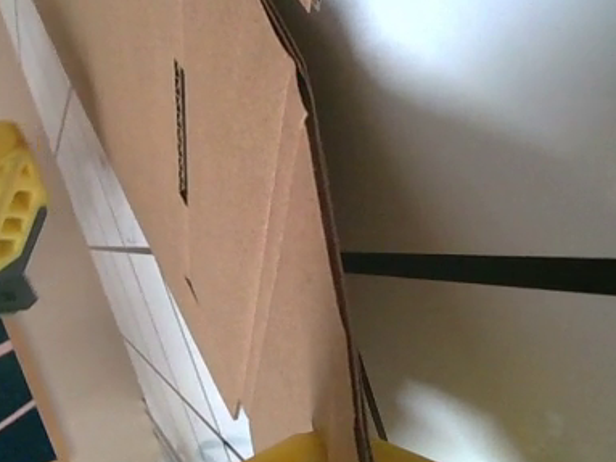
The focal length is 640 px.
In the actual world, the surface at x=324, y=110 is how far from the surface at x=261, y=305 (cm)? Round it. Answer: Approx. 6 cm.
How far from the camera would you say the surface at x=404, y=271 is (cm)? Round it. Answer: Approx. 10 cm.
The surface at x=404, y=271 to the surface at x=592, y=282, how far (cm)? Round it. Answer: Approx. 4 cm.
